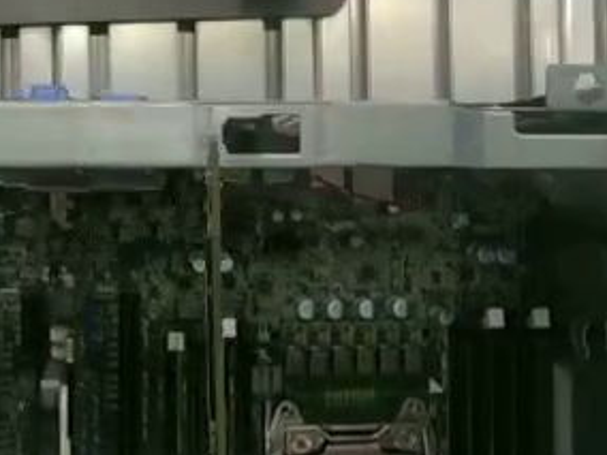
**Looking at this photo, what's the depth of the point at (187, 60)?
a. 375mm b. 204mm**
a

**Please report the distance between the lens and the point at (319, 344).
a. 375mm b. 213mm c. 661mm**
a

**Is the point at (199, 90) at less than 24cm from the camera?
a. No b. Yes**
a

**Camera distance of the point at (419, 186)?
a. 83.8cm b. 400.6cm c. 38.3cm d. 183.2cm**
c

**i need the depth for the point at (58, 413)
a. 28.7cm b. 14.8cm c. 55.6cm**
a

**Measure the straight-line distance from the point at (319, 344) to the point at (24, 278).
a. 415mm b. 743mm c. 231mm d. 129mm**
d

